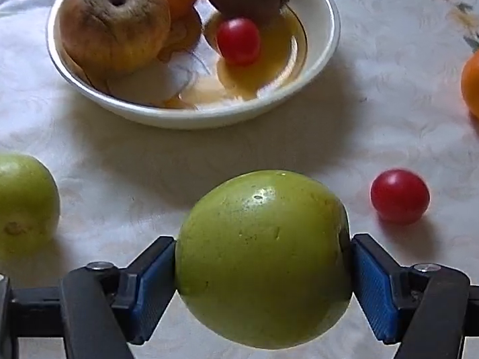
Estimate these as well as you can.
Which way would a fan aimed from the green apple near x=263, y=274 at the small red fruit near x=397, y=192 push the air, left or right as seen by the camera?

right

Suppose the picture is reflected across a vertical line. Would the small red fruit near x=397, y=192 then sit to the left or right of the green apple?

left

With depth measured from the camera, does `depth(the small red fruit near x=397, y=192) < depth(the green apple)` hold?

no

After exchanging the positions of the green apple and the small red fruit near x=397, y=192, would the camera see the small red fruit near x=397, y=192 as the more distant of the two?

no

